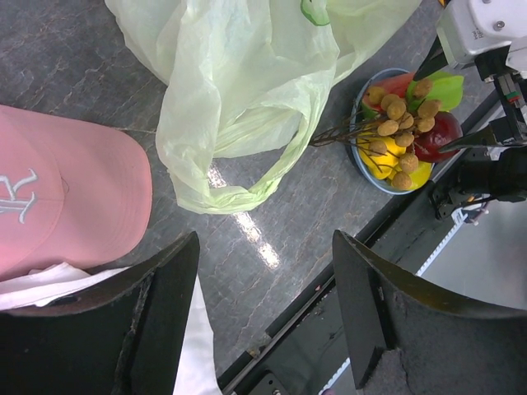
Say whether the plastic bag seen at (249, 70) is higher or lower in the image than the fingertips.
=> higher
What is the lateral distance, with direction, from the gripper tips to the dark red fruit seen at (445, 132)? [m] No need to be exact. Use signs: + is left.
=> -0.25
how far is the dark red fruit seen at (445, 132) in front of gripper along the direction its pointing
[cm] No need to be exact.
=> 27
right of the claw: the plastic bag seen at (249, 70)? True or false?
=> false
